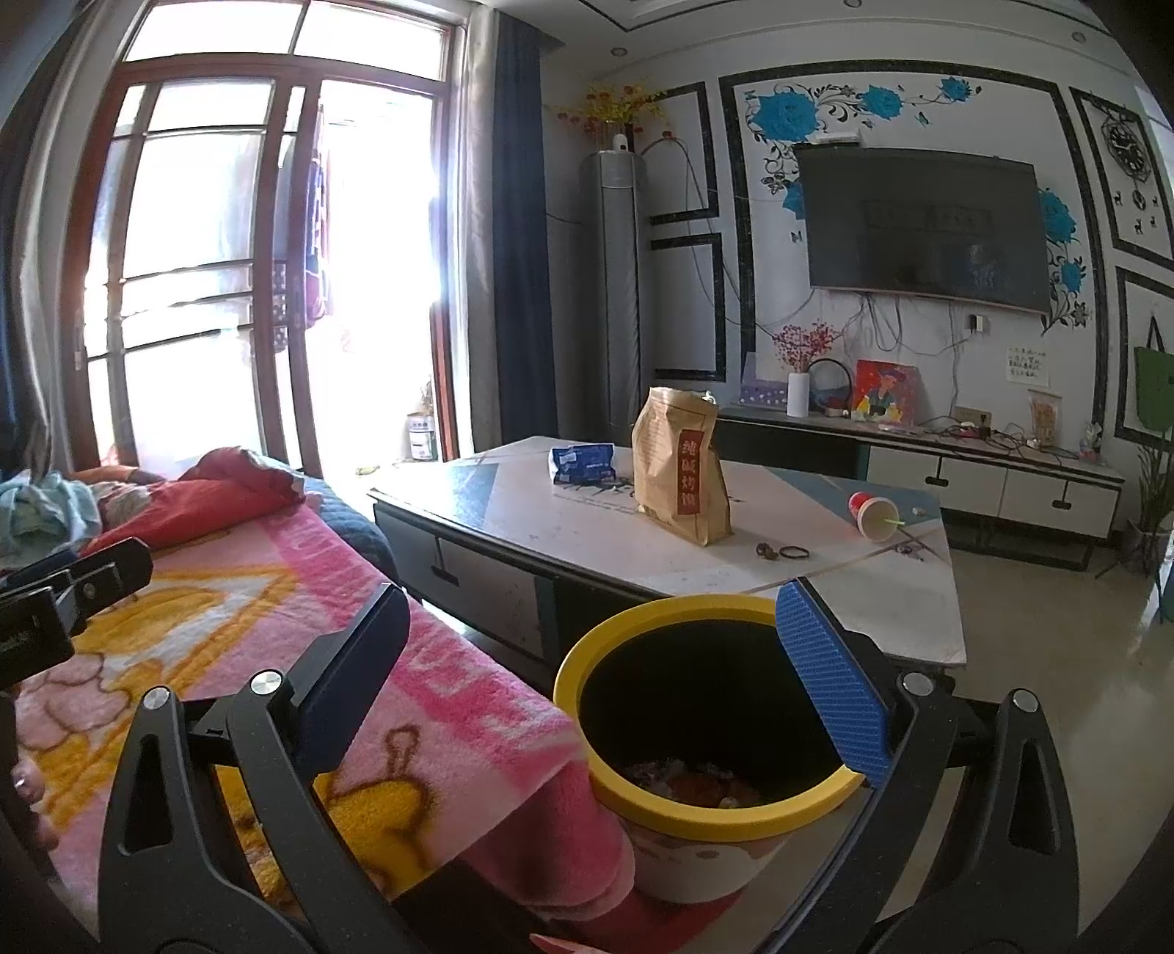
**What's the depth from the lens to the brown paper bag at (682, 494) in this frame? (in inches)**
About 29.2 inches

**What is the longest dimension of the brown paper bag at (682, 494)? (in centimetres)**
About 25.0 centimetres

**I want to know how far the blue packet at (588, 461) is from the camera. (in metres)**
About 1.106 metres

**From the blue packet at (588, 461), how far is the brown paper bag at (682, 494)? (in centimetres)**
About 39.9 centimetres

